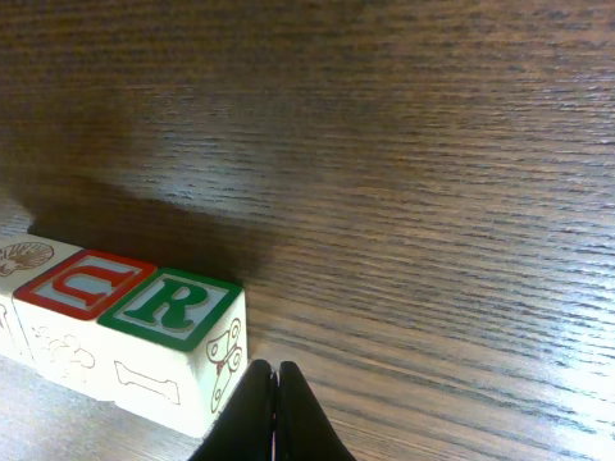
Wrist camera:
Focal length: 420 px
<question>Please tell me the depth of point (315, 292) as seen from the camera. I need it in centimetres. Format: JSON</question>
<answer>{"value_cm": 11.2}</answer>
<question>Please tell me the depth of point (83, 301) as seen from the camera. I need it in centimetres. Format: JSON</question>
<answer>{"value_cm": 10.8}</answer>
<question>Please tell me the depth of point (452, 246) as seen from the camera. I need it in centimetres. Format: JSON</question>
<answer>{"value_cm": 9.4}</answer>
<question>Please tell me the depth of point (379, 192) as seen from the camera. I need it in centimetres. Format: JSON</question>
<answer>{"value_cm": 9.5}</answer>
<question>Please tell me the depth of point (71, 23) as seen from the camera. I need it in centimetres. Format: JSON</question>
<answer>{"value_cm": 10.1}</answer>
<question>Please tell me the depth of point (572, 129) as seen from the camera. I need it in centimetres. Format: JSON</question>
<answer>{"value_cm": 7.8}</answer>
